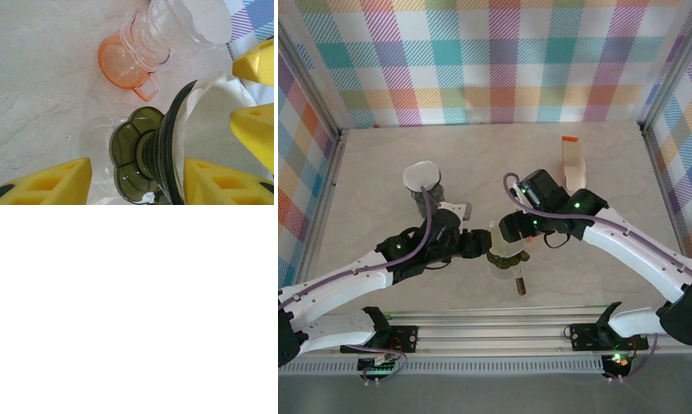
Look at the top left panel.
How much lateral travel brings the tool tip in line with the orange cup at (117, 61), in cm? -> Left 3.0 centimetres
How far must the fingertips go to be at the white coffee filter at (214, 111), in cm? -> Roughly 7.8 centimetres
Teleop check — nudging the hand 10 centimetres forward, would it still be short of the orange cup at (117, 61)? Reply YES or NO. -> YES
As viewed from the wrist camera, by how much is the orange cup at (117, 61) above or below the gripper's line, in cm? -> Up 0.6 centimetres
